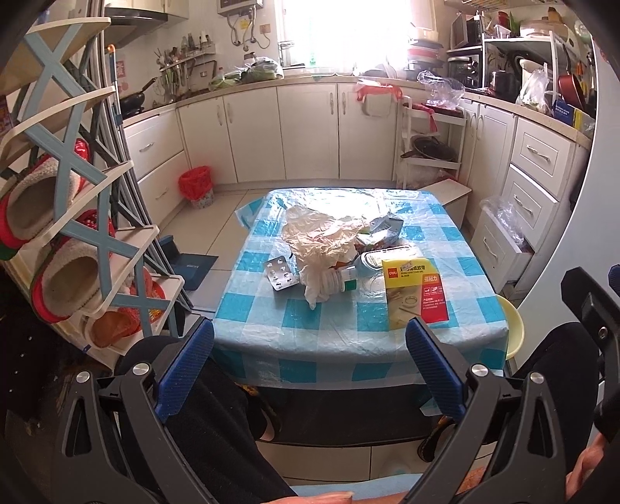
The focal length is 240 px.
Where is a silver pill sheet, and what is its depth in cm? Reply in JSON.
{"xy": [281, 273], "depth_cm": 43.4}
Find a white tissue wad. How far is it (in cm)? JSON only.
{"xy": [315, 279], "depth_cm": 37.0}
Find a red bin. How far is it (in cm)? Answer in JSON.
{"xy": [197, 186], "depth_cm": 145.5}
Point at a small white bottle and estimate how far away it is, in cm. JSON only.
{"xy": [341, 280], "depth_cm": 36.0}
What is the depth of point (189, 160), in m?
1.565
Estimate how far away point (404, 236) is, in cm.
50.1
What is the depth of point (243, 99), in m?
1.266
